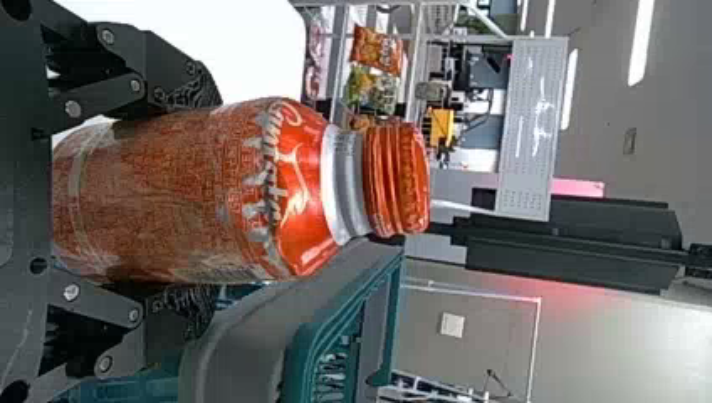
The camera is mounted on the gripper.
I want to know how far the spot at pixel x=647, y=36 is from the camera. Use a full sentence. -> The spot at pixel x=647, y=36 lies at roughly 3.49 m from the camera.
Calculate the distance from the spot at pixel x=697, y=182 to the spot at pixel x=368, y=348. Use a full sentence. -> Measured in 3D, the distance from the spot at pixel x=697, y=182 to the spot at pixel x=368, y=348 is 3.17 m.
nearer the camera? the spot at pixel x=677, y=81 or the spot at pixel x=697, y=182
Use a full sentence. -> Looking at the spot at pixel x=677, y=81 and the spot at pixel x=697, y=182, the camera sits closer to the spot at pixel x=697, y=182.
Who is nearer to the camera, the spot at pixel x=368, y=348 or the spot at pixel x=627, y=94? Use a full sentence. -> Of the spot at pixel x=368, y=348 and the spot at pixel x=627, y=94, the lower depth value goes to the spot at pixel x=368, y=348.
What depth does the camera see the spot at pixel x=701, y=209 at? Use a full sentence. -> The spot at pixel x=701, y=209 lies at roughly 2.45 m from the camera.
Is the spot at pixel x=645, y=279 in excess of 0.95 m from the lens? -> Yes
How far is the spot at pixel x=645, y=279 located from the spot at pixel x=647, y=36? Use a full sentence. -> Between the spot at pixel x=645, y=279 and the spot at pixel x=647, y=36, the distance is 3.39 m.
